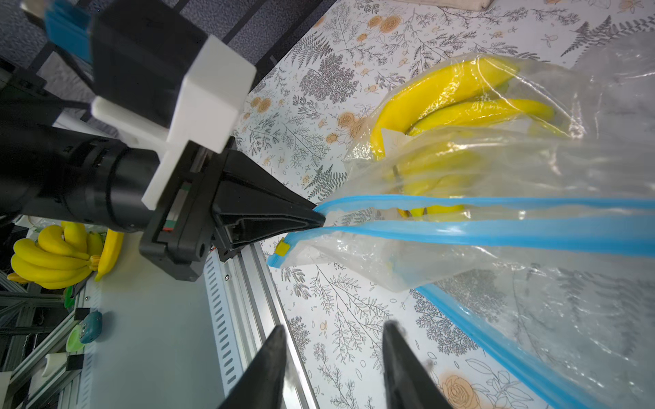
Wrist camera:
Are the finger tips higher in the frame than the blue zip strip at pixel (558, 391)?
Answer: yes
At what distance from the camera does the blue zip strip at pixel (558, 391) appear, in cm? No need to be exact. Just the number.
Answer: 19
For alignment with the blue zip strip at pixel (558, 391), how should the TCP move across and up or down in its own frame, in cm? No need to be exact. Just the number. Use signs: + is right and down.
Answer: +19, +12
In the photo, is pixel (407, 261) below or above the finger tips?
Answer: above
